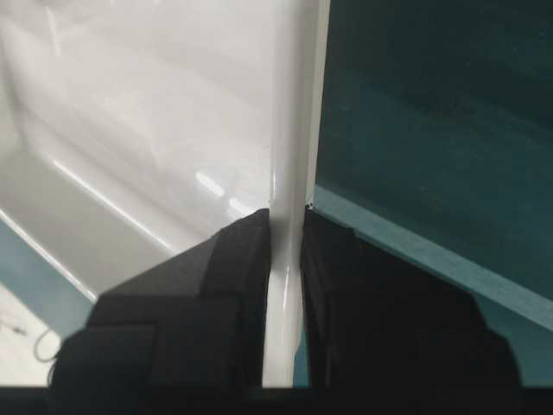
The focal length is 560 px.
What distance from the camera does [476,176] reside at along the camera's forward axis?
0.20m

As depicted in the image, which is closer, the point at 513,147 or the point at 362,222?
the point at 513,147

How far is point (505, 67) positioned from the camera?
0.597ft

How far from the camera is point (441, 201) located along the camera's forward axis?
215mm

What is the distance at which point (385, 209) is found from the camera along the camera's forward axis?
0.764 ft

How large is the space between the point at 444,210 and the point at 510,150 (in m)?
0.04

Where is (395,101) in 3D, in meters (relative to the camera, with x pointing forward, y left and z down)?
(0.210, -0.046, -0.043)

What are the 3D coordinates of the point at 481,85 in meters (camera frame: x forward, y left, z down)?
(0.189, -0.070, -0.044)

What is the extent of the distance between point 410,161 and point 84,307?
1.287ft

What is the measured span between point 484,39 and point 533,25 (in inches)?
0.61

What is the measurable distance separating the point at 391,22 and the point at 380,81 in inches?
0.85

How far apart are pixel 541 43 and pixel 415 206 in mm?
75

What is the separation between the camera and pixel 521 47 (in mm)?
177

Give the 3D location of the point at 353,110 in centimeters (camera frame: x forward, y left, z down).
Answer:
(22.1, -3.2, -4.1)

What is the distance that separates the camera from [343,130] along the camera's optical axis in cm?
22.8

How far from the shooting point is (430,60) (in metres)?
0.20

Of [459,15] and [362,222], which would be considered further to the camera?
[362,222]

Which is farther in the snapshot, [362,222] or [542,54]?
[362,222]

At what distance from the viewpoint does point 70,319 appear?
54.9 centimetres

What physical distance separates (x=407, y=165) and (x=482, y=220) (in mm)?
34

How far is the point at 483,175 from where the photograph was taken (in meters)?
0.20
